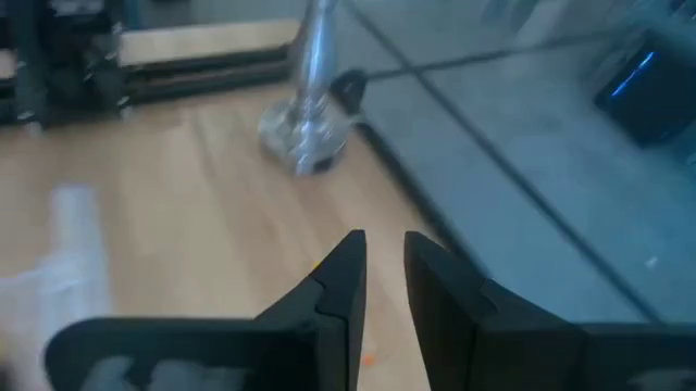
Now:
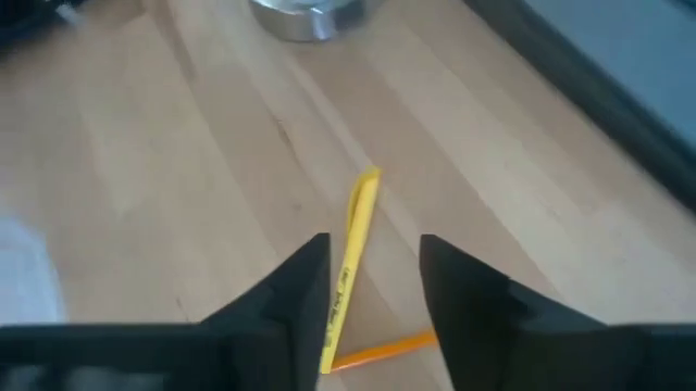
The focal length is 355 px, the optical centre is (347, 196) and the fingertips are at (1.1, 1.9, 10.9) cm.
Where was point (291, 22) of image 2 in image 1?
[287, 163]
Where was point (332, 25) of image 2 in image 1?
[310, 170]
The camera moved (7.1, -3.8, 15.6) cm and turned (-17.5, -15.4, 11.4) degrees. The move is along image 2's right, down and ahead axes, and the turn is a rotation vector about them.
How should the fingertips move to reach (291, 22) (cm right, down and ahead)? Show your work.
Same point in image 1: (287, 163)
Lens distortion: small
Without the rotation = (287, 163) rotated by (17.5, 15.4, -11.4) degrees = (365, 52)
Disparity in x = 365 - 291 = 74 px
Pixels from centre = 365 - 347 = 18 px
Depth = (focal length * move right - pixels from centre * move ahead) / disparity = (355 * 7.1 - 18 * 15.6) / 74 = (2520.5 - 280.8) / 74 = 2239.7 / 74 = 30.3 cm
Right of the camera ≈ -4.8 cm
Down from the camera ≈ -15.0 cm
From the fingertips = (right, down, depth) - fingertips = (-4.8, -15.0, 30.3) - (1.1, 1.9, 10.9) = (-5.9, -16.9, 19.4) cm
Between the fingers? no
